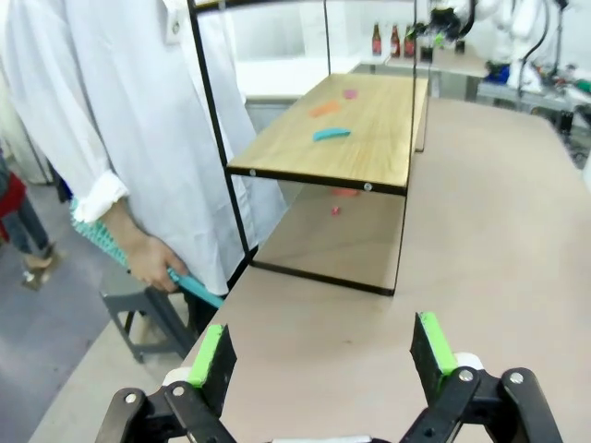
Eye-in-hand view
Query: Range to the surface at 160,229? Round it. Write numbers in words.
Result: fifty-nine centimetres
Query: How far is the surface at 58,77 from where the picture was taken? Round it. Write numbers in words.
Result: thirty-seven centimetres
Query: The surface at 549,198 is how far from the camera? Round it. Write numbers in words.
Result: fifty-one centimetres
